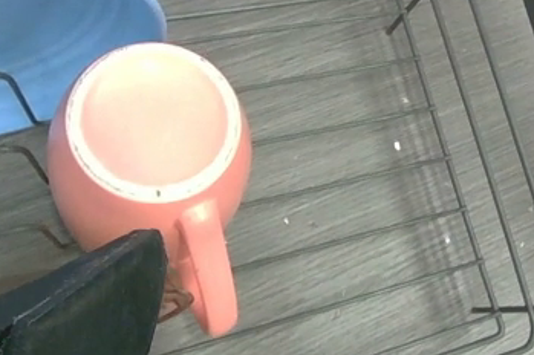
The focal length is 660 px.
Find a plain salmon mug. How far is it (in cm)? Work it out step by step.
Position in the image: (152, 143)
Edges: (49, 176), (241, 194)
Span in pixels = sqrt((241 - 49)**2 + (194 - 176)**2) = 193 px
Real span ~ 6.7 cm
Distance = focal length * real span / span in pixels = 660 * 6.7 / 193 = 22.9 cm
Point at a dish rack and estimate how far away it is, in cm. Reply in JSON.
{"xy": [386, 231], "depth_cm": 37.5}
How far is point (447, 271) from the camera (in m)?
0.380
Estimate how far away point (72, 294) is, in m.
0.103
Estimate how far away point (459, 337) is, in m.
0.374
